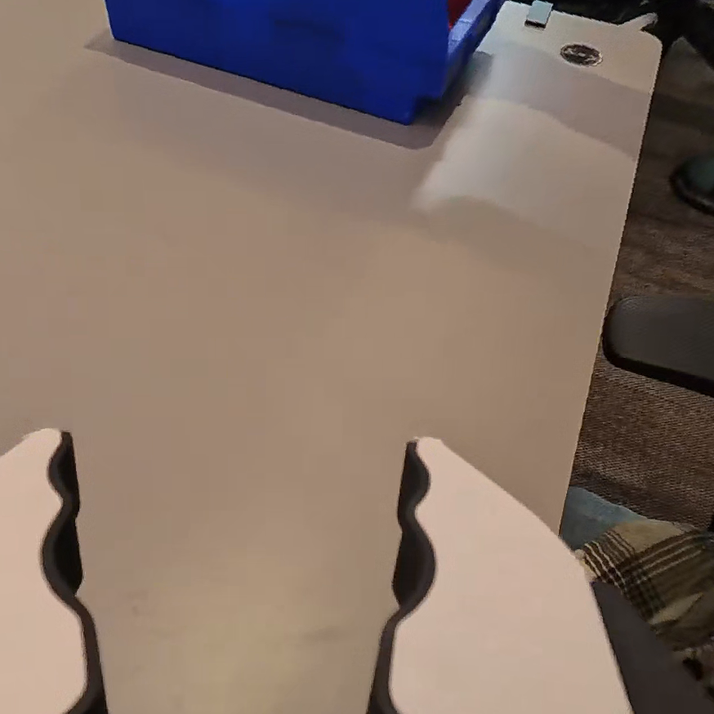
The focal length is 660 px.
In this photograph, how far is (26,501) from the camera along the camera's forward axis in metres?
0.092

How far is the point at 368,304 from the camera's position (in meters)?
0.411

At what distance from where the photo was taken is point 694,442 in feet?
4.544

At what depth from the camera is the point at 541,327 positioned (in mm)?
420

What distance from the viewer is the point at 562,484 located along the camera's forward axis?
0.341 meters

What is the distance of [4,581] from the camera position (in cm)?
7.6

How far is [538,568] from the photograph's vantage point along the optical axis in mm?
93

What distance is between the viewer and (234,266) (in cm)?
41.7
